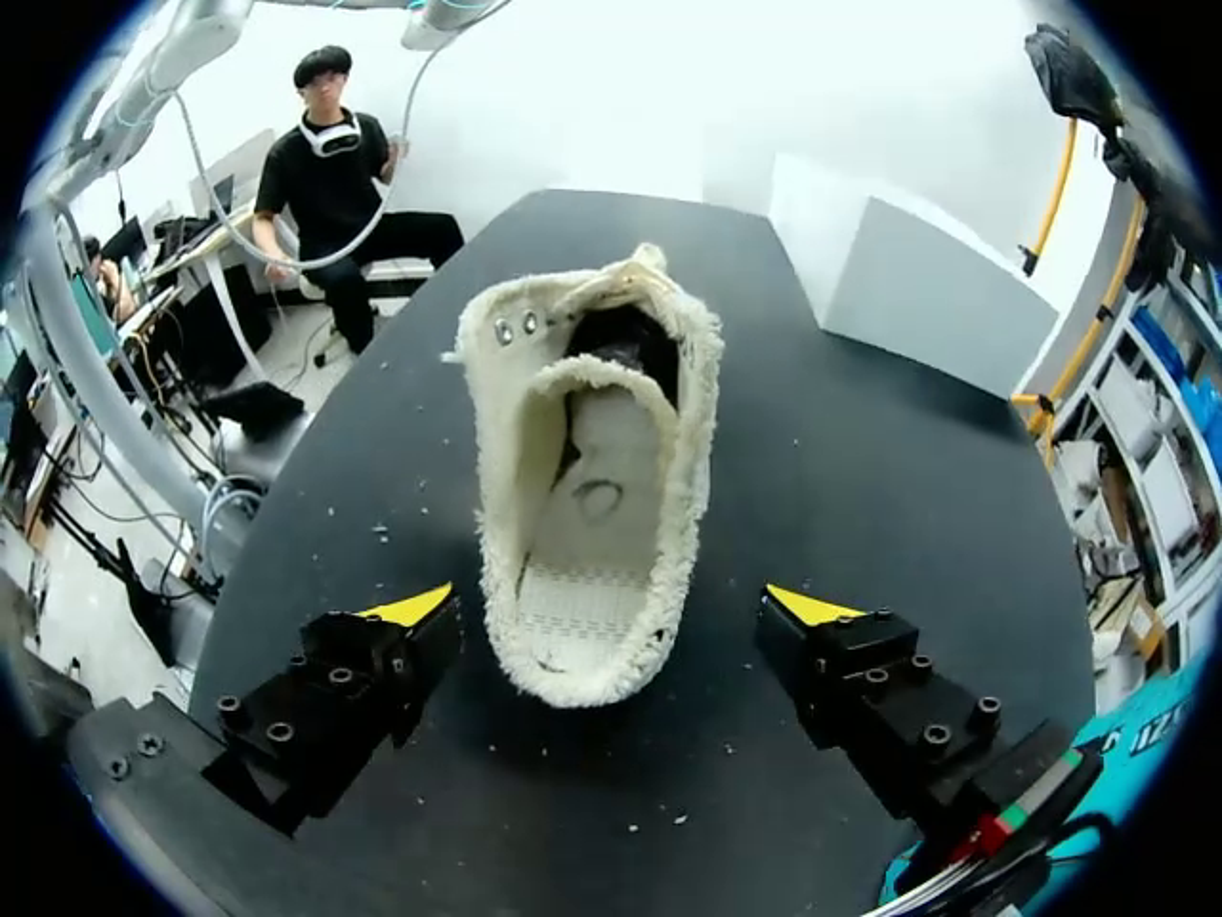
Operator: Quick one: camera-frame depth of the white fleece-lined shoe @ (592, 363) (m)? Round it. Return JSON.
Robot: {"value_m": 0.14}
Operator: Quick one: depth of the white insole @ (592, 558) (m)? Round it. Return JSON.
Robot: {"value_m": 0.17}
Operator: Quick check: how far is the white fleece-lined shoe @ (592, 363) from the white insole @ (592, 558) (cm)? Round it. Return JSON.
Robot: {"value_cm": 8}
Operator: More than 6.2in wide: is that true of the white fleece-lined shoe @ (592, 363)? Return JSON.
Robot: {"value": false}
